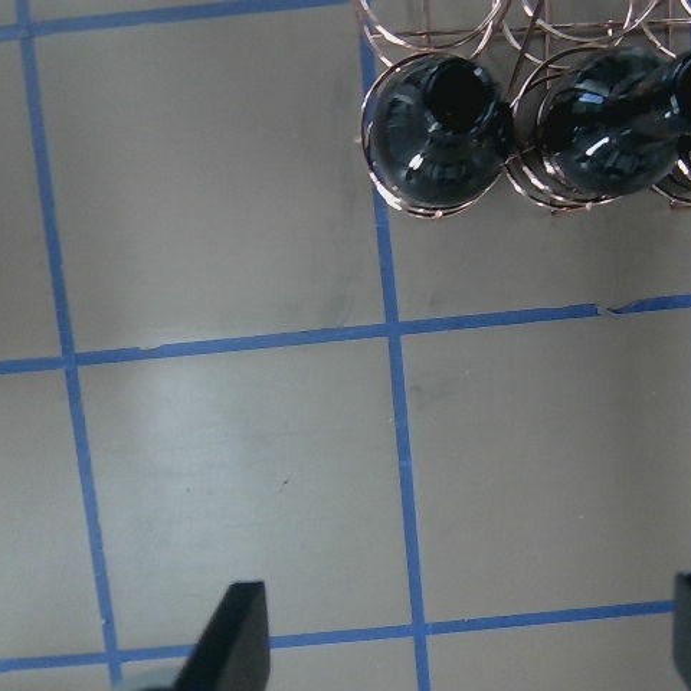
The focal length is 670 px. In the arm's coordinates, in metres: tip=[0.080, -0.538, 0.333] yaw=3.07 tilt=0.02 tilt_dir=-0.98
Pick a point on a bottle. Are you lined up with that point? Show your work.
Bottle: pixel (446, 154)
Going straight down, the gripper lands at: (438, 386)
Gap right in the image ≈ 0.002 m
Gap up in the image ≈ 0.134 m
Image right, in the arm's axes = (cos(yaw), sin(yaw)) = (cos(3.07), sin(3.07)) = (-0.997, 0.072)
Image up, in the arm's axes = (-sin(yaw), cos(yaw)) = (-0.072, -0.997)
Move = gap right × image right + gap up × image up = 0.002 × (-0.997, 0.072) + 0.134 × (-0.072, -0.997) = (-0.012, -0.133) m
New position = tip + move = (0.080, -0.538) + (-0.012, -0.133) = (0.068, -0.671) m
Distance to move = √((-0.012)² + (-0.133)²) = 0.134 m
Lined up (within 0.02 m)? 0.134 ≥ 0.02, so no
